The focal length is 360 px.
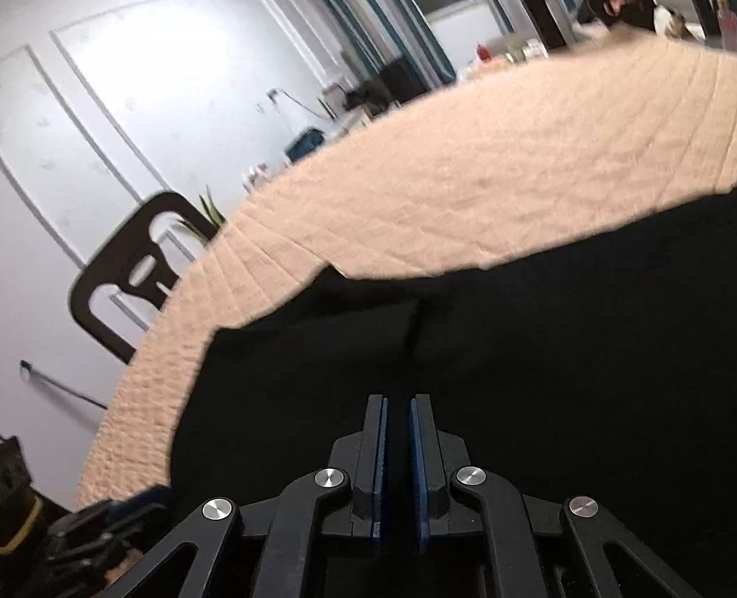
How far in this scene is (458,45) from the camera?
10.842 feet

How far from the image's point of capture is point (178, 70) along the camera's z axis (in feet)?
5.671

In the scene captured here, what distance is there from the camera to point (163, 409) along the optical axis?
1.009ft

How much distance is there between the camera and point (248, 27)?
2.346m

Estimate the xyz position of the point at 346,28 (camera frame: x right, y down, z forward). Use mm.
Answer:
(-328, -3206, 3417)

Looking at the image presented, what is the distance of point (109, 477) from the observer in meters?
0.290

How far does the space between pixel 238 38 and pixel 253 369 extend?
309.4 centimetres

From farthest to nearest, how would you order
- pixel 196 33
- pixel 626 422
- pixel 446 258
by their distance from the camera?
pixel 196 33
pixel 446 258
pixel 626 422

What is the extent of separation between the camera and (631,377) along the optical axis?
96mm

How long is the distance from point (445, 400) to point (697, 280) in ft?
0.374

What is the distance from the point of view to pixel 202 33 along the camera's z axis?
1909mm

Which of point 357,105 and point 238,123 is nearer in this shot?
point 238,123

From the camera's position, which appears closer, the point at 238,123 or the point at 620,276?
the point at 620,276

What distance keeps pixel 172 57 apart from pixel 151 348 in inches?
88.36

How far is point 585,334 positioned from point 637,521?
0.232 feet

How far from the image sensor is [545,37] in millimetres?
460

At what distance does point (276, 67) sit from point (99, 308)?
2.460m

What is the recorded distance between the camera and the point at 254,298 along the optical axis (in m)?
0.351

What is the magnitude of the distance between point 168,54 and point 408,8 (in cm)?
277.7

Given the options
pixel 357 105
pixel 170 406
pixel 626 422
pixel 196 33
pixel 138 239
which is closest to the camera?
pixel 626 422

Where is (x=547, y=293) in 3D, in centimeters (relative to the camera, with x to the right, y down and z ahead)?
(7.5, -0.3, 14.0)

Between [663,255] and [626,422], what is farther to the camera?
[663,255]

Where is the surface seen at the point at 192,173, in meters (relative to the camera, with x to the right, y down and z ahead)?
(-0.997, -0.706, 1.787)
